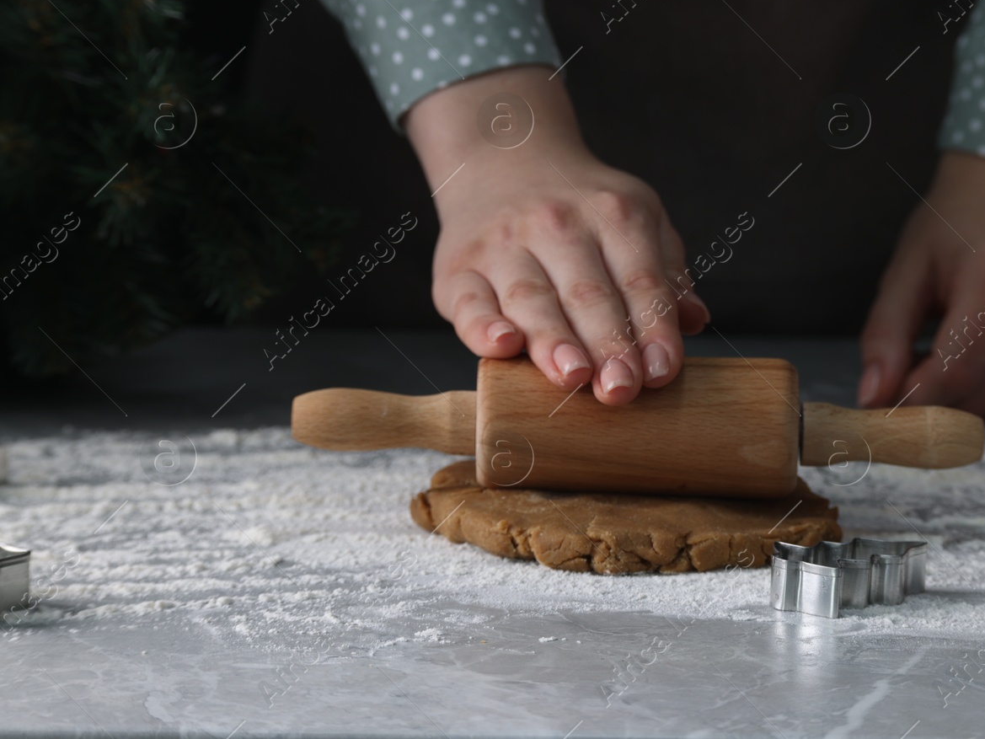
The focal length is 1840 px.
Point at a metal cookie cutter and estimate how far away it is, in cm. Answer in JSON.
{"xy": [846, 575], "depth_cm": 60.0}
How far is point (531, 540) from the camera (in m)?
0.629
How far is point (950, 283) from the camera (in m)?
0.866
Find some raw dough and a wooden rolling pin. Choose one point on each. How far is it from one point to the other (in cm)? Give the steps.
Raw dough: pixel (618, 527), depth ~ 62.9 cm
Wooden rolling pin: pixel (640, 433), depth ~ 64.1 cm
Offset in the image plane ~ 3.2 cm
Depth offset = 64.1 - 62.9 = 1.2 cm
Total distance = sqrt(offset in the image plane**2 + depth offset**2) = sqrt(3.2**2 + 1.2**2) = 3.4 cm
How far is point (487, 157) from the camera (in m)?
0.741
